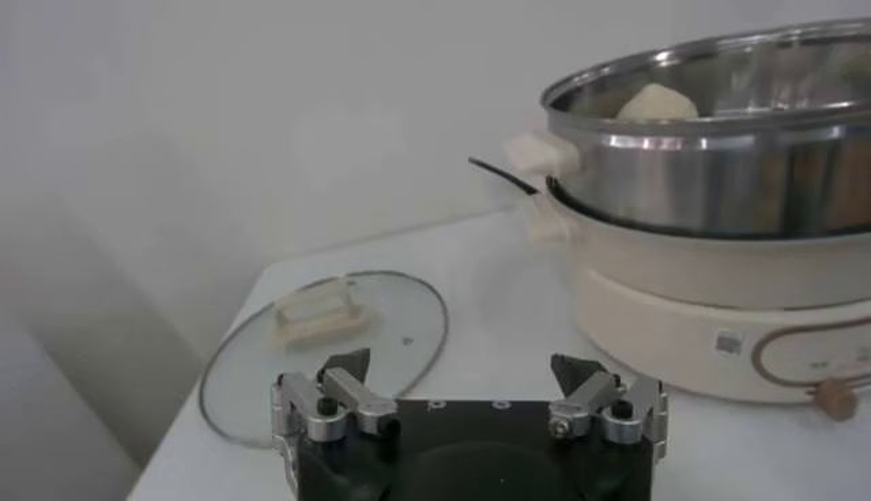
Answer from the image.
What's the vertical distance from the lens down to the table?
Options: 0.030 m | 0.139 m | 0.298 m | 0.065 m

0.298 m

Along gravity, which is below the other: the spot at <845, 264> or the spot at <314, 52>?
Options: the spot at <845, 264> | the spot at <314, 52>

the spot at <845, 264>

